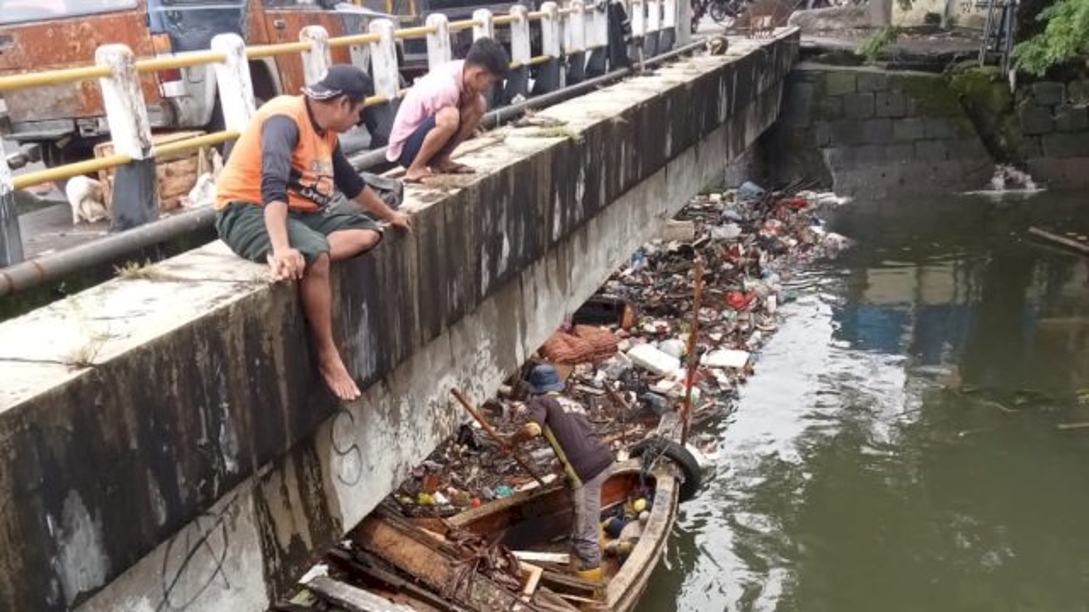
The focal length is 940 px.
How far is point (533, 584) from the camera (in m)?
6.328
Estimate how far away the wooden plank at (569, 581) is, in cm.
660.5
